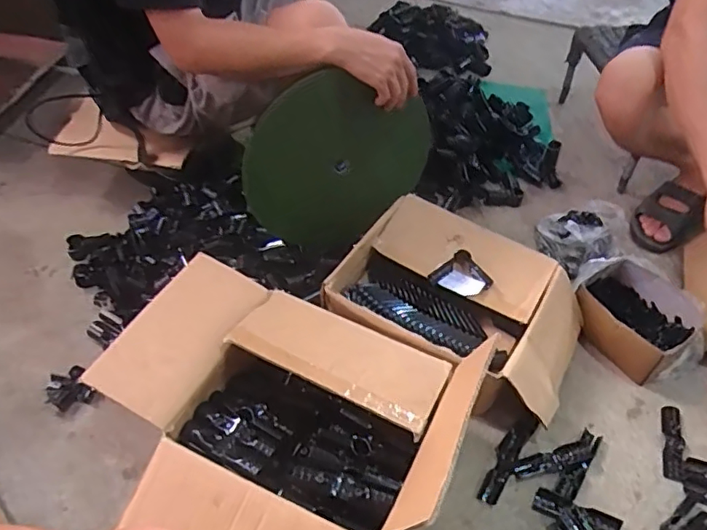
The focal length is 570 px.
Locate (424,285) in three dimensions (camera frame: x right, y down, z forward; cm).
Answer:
(12.9, 3.8, 100.2)

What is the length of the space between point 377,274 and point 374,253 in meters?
0.039

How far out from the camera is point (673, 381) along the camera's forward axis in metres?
0.983

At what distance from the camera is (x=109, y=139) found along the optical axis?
3.738ft

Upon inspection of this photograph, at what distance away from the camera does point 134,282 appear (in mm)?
1010

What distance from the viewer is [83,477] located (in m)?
0.840

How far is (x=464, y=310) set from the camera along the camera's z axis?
976 millimetres

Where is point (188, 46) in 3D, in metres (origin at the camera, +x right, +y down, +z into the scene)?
(-0.248, -0.328, 0.904)

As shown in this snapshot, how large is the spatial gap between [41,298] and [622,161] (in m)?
1.317

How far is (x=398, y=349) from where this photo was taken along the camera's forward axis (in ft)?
2.803

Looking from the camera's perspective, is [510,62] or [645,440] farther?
[510,62]

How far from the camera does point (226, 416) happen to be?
0.803 metres

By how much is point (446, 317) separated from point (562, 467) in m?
0.303

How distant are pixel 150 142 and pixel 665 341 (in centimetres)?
104.2

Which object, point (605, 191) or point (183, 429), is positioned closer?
point (183, 429)

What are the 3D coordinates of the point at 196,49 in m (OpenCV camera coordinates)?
(-0.235, -0.324, 0.902)

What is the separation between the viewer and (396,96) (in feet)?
3.092

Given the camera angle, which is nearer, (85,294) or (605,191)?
(85,294)

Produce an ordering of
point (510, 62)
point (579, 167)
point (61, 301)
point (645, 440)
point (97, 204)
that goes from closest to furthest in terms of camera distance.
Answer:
point (645, 440)
point (61, 301)
point (97, 204)
point (579, 167)
point (510, 62)

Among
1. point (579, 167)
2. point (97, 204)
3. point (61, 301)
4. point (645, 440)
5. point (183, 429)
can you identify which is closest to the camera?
point (183, 429)

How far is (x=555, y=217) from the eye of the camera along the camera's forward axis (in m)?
1.243

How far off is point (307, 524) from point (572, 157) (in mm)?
1073

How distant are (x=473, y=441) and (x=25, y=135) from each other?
115.7 centimetres
